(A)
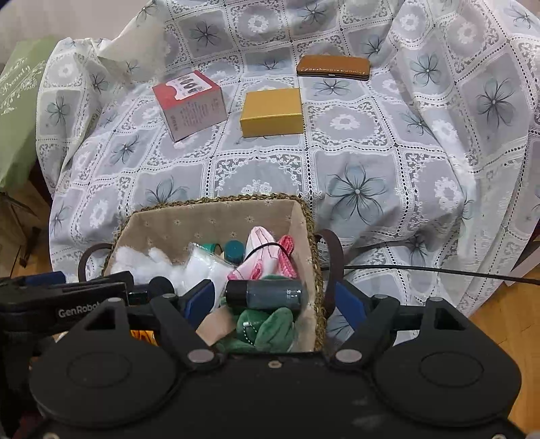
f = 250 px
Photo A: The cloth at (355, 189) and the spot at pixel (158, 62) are 586 mm apart.
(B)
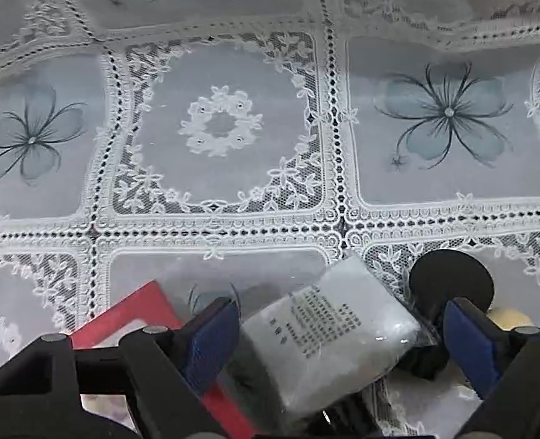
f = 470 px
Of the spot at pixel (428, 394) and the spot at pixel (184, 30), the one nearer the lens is the spot at pixel (428, 394).
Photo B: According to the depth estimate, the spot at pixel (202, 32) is 222 mm from the camera.
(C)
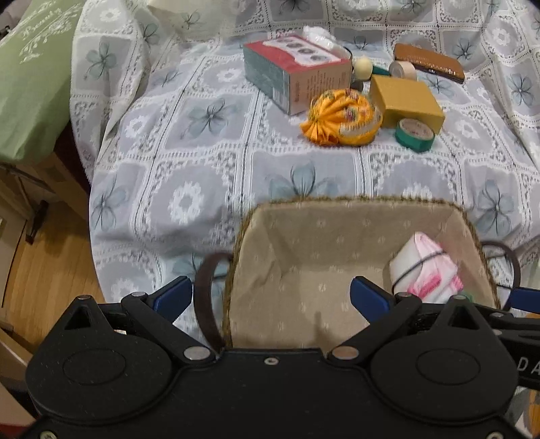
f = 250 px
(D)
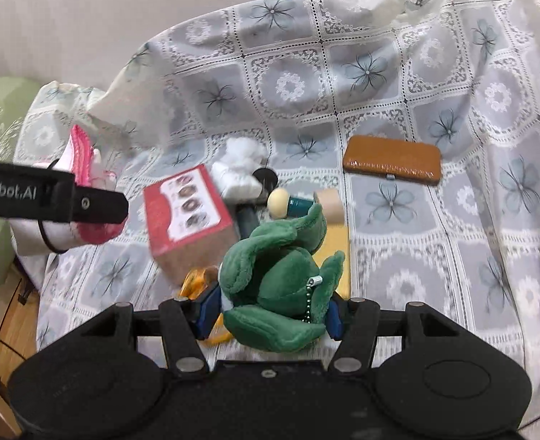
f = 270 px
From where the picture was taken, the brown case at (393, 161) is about 363 mm away.
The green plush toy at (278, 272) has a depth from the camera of 124 mm.
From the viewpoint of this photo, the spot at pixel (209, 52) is 366 mm away.
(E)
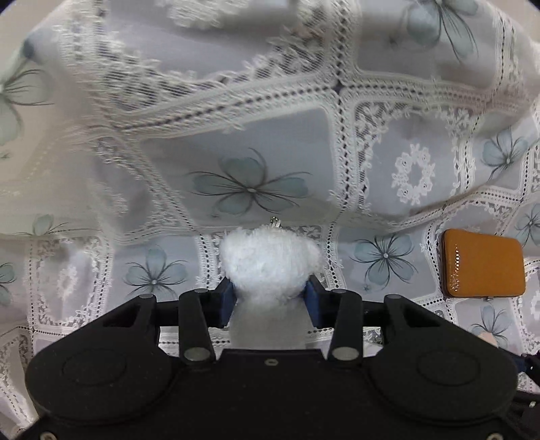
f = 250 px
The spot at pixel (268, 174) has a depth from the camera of 150 mm.
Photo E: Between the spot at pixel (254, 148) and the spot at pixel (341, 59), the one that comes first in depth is the spot at pixel (341, 59).
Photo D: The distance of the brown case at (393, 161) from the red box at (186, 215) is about 295 mm.
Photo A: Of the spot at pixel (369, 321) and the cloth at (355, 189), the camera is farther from the cloth at (355, 189).
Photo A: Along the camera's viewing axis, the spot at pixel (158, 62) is 502 mm out.
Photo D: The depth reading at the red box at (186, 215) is 298 mm.
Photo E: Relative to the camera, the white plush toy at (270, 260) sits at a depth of 120 mm.
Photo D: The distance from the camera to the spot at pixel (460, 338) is 61 mm.
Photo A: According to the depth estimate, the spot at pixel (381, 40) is 402 mm from the camera.
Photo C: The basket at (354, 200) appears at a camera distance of 234 mm.
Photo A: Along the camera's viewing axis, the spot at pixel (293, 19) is 412 mm out.
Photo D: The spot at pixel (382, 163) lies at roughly 366 mm from the camera.
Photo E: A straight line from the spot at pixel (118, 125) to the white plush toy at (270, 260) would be 109 mm long.
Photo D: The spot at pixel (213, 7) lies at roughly 338 mm from the camera.
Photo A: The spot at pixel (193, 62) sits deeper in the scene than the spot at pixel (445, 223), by 234 mm.
